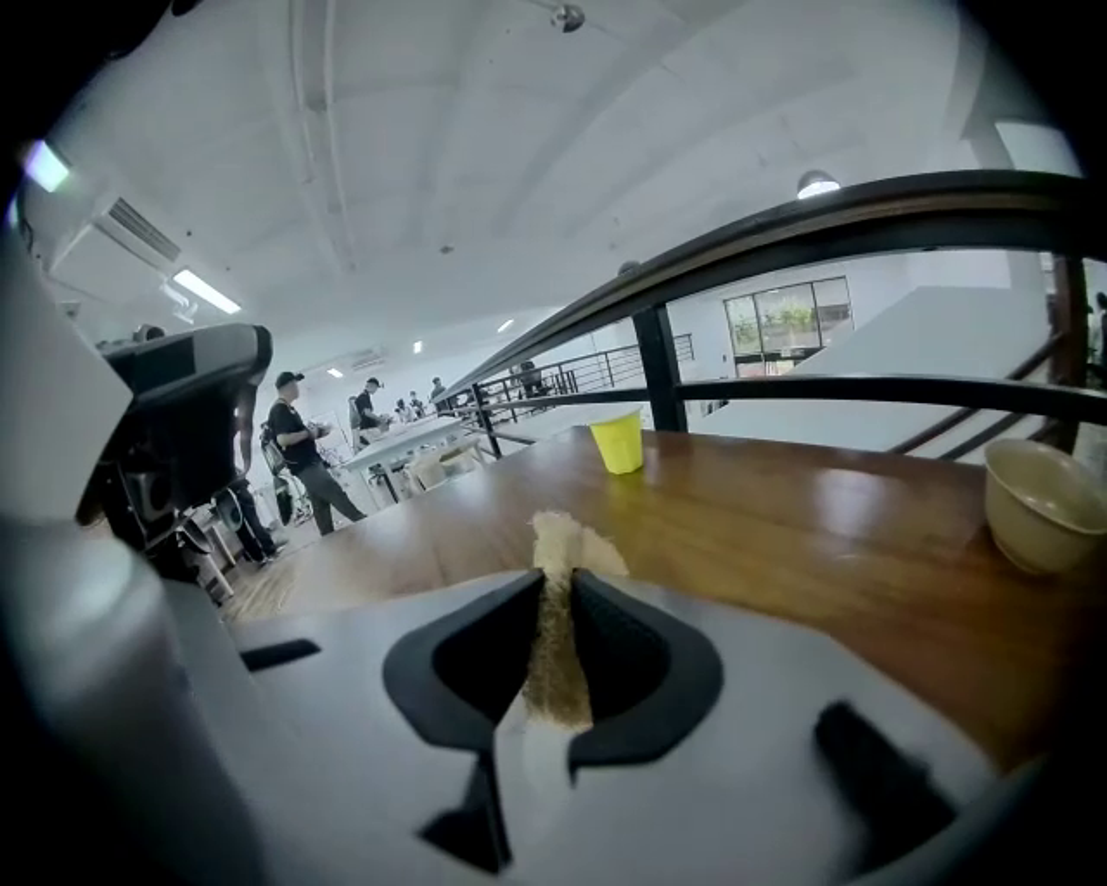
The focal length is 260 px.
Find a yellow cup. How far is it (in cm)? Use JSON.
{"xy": [620, 435], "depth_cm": 30.2}
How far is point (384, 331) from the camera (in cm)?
347.9
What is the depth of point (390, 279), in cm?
309.4
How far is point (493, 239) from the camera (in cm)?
336.5
